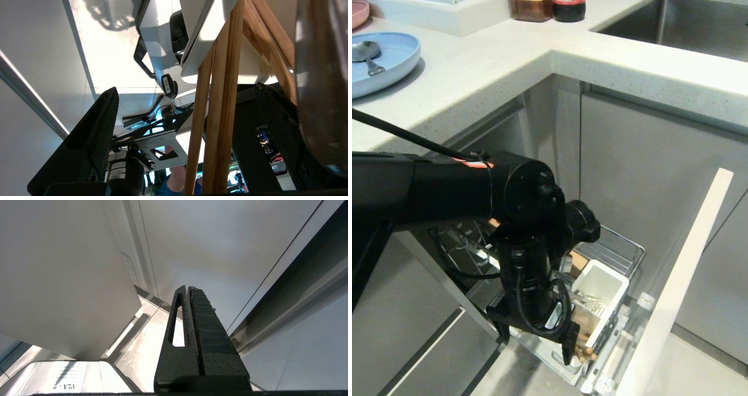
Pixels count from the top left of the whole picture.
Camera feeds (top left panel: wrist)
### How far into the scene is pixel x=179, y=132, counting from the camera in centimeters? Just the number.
39.8

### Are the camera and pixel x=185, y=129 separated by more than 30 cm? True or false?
true

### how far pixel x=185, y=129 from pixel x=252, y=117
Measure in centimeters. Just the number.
14.1

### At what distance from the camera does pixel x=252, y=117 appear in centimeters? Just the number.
35.9

